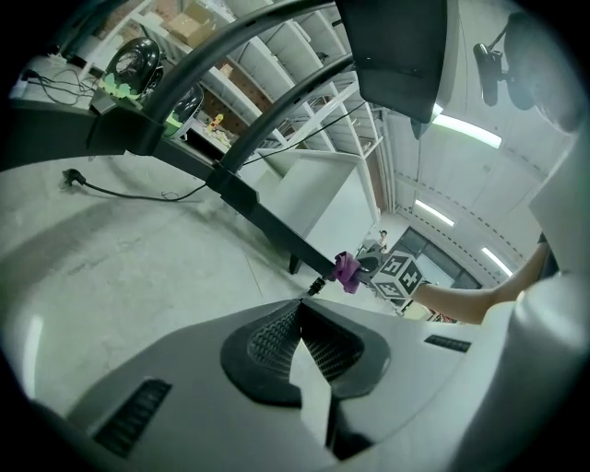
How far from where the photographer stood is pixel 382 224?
4.913m

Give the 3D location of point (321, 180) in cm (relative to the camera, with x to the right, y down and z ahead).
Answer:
(8.6, -18.9, 47.4)

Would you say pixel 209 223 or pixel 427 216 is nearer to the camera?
pixel 209 223

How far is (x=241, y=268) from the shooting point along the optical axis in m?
0.286

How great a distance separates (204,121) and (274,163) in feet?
2.893

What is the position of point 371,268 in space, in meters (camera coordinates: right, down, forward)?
(0.210, 0.100, 0.365)

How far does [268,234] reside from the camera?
1.193 ft

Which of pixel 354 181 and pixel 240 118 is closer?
pixel 354 181

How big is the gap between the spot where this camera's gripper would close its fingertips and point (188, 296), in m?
0.160

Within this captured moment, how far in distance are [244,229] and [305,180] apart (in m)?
0.294

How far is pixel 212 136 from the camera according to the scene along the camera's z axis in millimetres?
901

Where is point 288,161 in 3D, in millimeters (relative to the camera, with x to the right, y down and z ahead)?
(-54, -433, 787)

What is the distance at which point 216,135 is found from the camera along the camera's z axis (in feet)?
3.130

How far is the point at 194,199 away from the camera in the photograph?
1.179 ft

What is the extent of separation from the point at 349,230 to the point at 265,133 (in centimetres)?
46.6

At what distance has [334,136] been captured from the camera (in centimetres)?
195.0

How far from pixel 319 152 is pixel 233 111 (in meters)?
1.516

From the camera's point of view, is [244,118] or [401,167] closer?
[244,118]

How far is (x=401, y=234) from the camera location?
4576 mm

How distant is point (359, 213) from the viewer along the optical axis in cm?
56.0

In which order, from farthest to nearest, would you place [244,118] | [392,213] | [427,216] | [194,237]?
[392,213], [427,216], [244,118], [194,237]

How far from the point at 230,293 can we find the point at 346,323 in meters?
0.204

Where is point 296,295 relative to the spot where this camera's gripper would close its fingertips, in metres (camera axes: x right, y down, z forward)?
(-0.010, 0.112, 0.245)

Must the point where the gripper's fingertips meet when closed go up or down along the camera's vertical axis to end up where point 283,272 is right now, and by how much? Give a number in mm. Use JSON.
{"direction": "down", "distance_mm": 66}

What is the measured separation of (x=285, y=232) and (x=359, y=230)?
16.62 inches

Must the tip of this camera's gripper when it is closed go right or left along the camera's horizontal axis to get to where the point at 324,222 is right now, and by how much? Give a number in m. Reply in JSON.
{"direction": "right", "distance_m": 0.077}

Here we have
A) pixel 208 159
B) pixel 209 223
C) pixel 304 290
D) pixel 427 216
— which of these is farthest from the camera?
pixel 427 216
